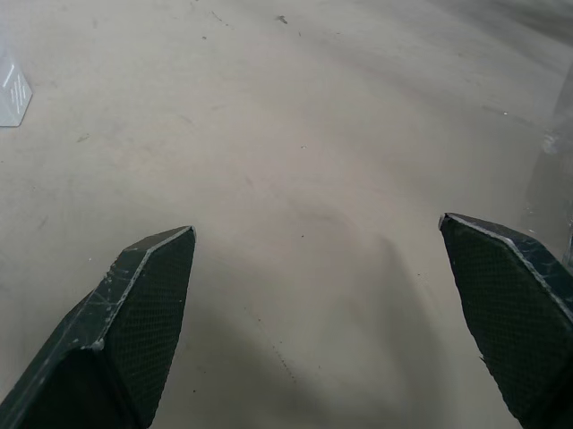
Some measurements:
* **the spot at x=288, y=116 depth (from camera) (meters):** 0.157
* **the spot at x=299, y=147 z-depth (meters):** 0.147
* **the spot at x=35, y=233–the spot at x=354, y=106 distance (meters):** 0.139
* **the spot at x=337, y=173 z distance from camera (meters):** 0.142
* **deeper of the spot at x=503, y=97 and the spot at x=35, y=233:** spot at x=503, y=97
